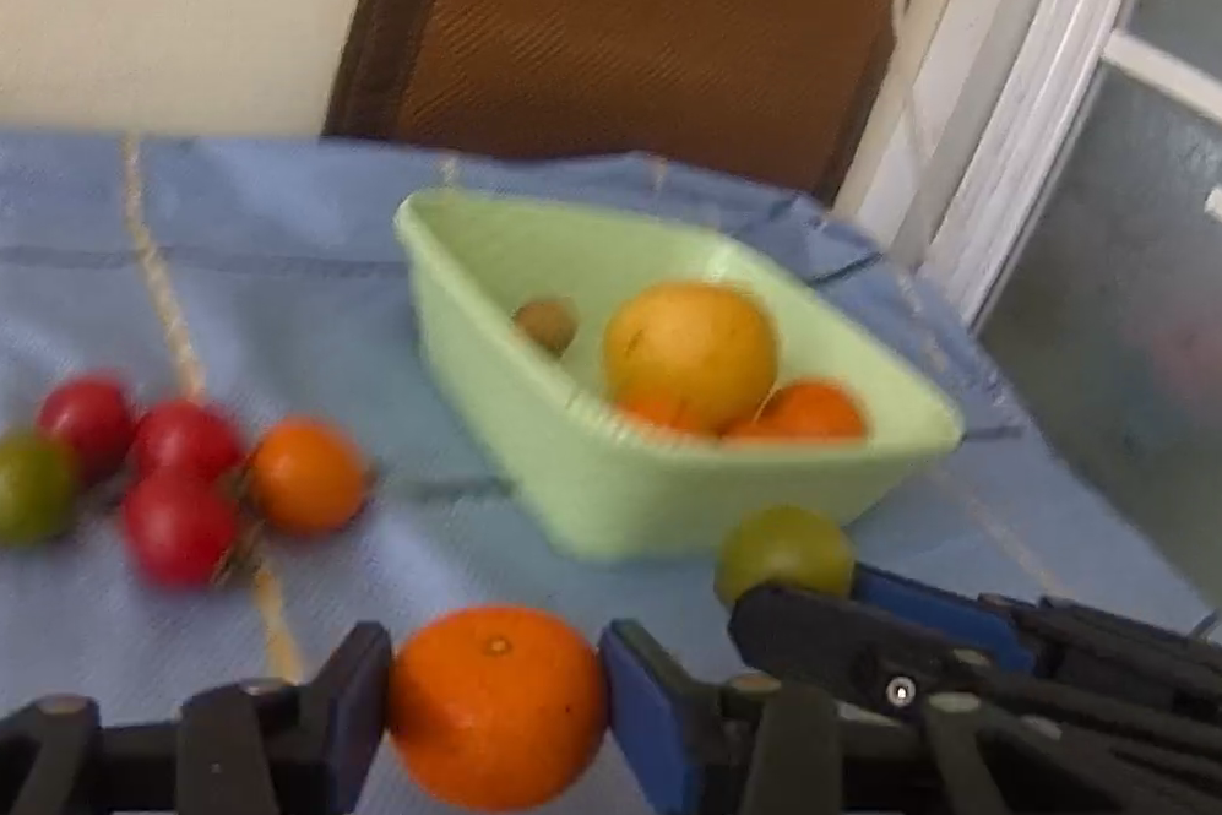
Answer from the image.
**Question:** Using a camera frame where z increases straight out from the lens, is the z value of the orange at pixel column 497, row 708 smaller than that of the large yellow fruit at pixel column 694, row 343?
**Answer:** yes

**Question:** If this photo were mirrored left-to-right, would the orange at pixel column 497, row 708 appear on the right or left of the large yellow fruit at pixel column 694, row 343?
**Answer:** right

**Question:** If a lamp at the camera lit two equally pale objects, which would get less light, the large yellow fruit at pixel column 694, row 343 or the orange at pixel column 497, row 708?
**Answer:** the large yellow fruit

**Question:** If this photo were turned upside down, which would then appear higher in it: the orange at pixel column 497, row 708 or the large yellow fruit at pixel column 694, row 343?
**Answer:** the orange

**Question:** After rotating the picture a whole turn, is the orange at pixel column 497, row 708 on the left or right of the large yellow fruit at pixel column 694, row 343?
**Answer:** left

